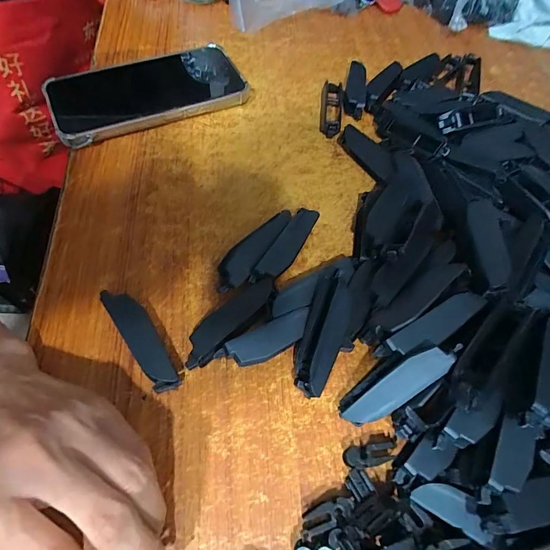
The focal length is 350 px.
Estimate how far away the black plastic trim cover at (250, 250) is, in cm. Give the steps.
Edge pixels: (282, 211), (223, 291)
Actual size ≈ 6.9 cm
Size in the image = √((282 - 223)² + (291 - 211)²) = 99 px
Depth = focal length × actual size / size in the image = 350 × 6.9 / 99 = 24.4 cm
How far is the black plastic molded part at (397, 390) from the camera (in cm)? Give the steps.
Edge pixels: (348, 421), (445, 352)
Actual size ≈ 6.6 cm
Size in the image = √((445 - 348)² + (421 - 352)²) = 119 px
Depth = focal length × actual size / size in the image = 350 × 6.6 / 119 = 19.4 cm
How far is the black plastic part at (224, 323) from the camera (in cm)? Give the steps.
Edge pixels: (185, 364), (273, 287)
Actual size ≈ 7.3 cm
Size in the image = √((273 - 185)² + (364 - 287)²) = 117 px
Depth = focal length × actual size / size in the image = 350 × 7.3 / 117 = 21.8 cm
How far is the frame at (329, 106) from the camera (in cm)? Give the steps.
Edge pixels: (333, 83), (329, 139)
Actual size ≈ 5.3 cm
Size in the image = √((333 - 329)² + (139 - 83)²) = 56 px
Depth = focal length × actual size / size in the image = 350 × 5.3 / 56 = 33.1 cm
